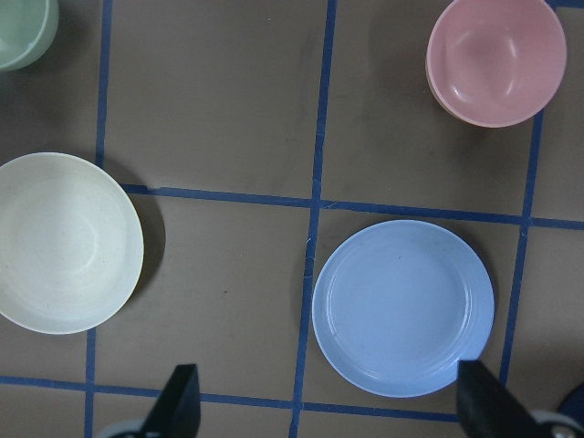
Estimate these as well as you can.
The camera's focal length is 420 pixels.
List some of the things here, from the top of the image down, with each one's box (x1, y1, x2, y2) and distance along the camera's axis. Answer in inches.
- pink bowl: [426, 0, 567, 128], 17.9 in
- light green bowl: [0, 0, 58, 72], 18.0 in
- white plate: [0, 153, 143, 334], 18.8 in
- white plate: [312, 220, 494, 397], 19.2 in

